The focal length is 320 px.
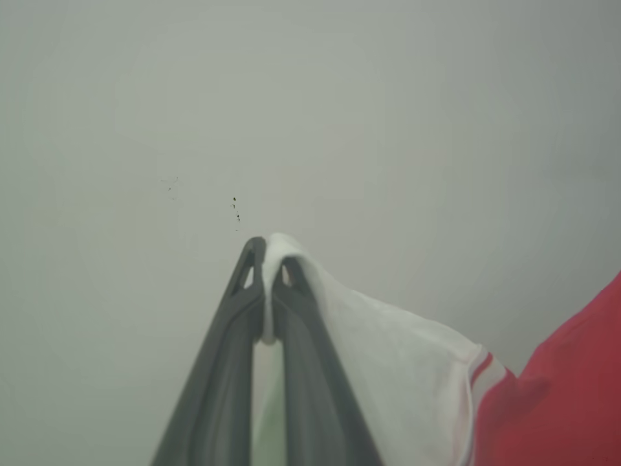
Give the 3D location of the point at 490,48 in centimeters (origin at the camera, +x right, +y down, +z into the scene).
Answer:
(26.4, -27.1, 47.1)

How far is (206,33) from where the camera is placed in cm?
40.6

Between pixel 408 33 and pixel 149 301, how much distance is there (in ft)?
1.785

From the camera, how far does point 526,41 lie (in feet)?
1.557

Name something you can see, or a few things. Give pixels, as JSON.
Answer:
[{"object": "white sleeve", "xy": [385, 362]}, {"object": "plain pale wall", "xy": [126, 129]}]

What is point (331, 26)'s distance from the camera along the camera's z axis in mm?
436

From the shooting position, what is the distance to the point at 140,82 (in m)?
0.398

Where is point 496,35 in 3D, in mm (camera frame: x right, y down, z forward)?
(273, -290, 469)

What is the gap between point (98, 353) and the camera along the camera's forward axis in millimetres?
437

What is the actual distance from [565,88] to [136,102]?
0.623 m

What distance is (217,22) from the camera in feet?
1.329

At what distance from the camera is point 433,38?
1.505 ft

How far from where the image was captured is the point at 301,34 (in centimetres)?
43.1
